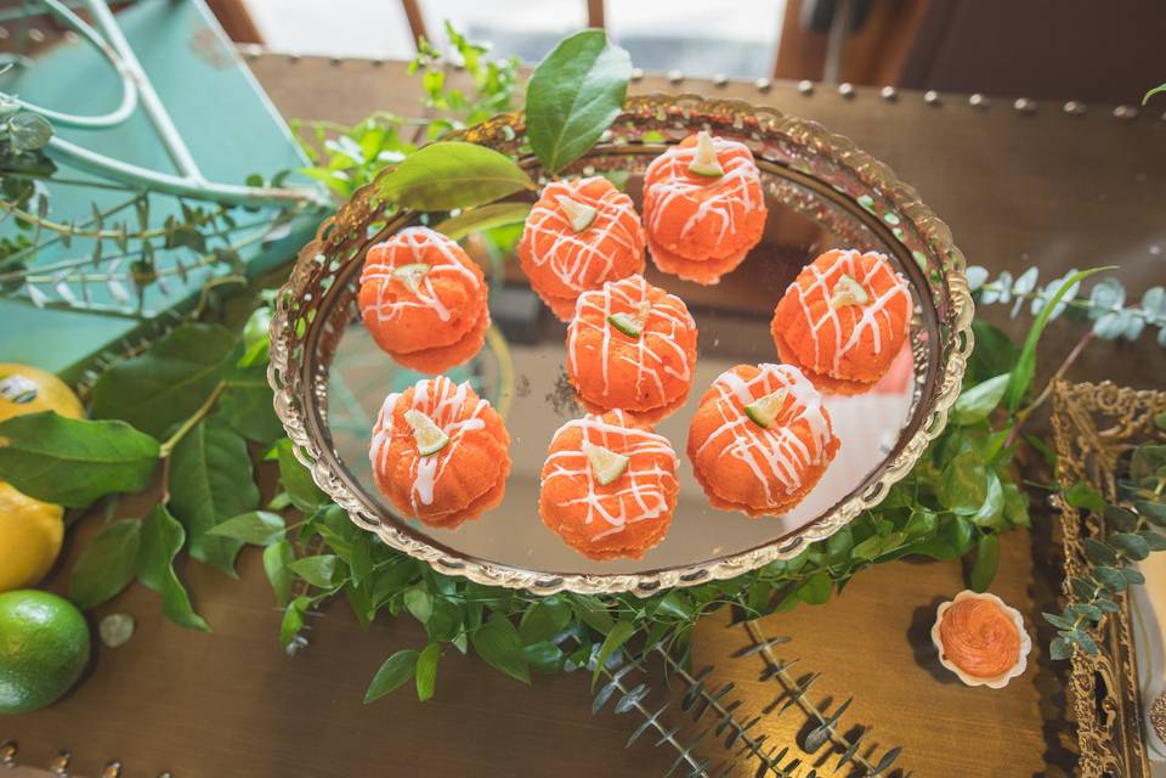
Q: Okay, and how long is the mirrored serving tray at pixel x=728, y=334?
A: 34.4 cm.
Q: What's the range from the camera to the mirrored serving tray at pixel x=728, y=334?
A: 60.6 cm.
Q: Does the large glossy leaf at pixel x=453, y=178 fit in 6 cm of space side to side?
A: Yes.
